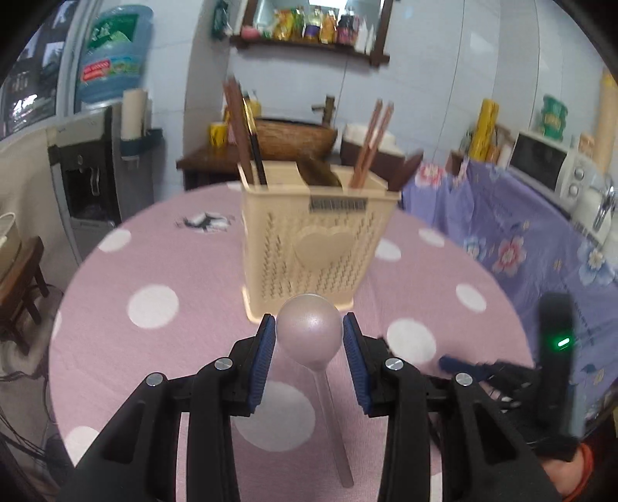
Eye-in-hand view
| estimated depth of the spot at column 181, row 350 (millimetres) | 204 |
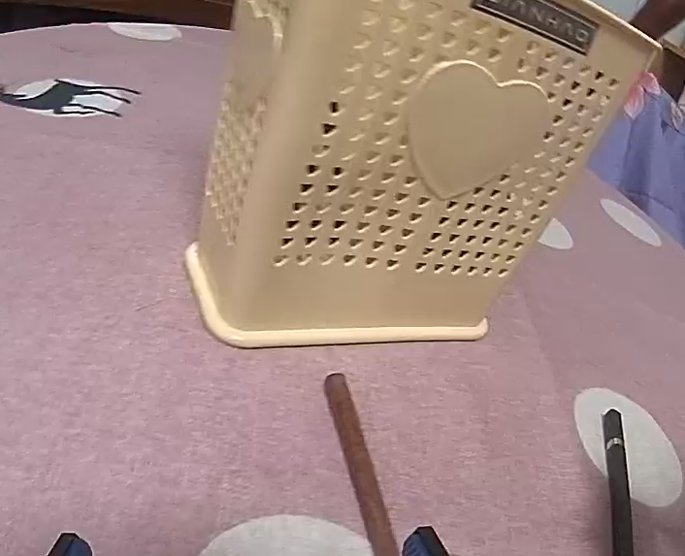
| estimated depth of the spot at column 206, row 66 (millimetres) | 458 |
